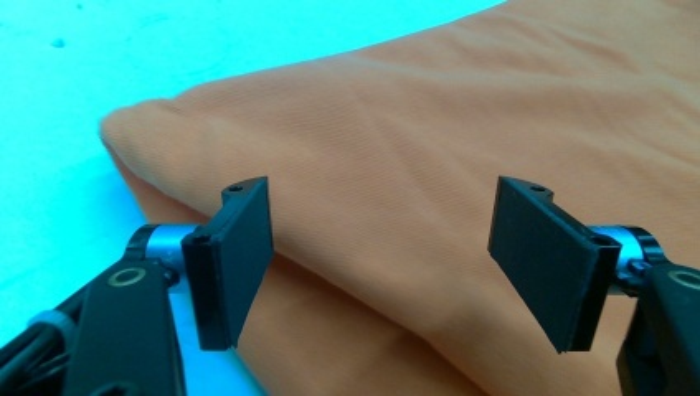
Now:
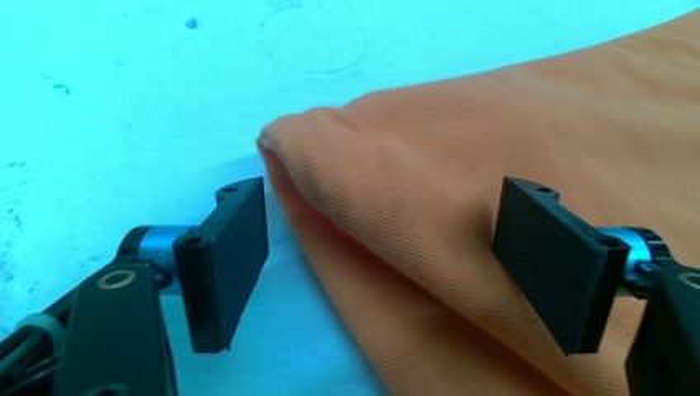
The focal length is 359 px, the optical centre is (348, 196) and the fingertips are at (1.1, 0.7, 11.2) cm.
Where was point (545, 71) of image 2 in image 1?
[377, 53]
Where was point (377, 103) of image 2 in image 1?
[203, 91]
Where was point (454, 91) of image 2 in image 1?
[279, 76]
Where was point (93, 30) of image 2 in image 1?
out of view
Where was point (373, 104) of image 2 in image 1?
[200, 93]
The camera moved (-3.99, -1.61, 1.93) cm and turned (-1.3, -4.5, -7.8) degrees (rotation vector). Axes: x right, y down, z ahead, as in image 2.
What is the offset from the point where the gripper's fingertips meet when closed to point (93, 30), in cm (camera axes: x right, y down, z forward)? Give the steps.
Same point in image 1: out of view, so can't triangulate
Depth: about 14.7 cm
Right of the camera: about -10.6 cm
Down from the camera: about -6.9 cm
From the fingertips = (right, down, depth) - fingertips = (-10.6, -6.9, 14.7) - (1.1, 0.7, 11.2) = (-11.7, -7.6, 3.5) cm
Is that point where the fingertips would close? no
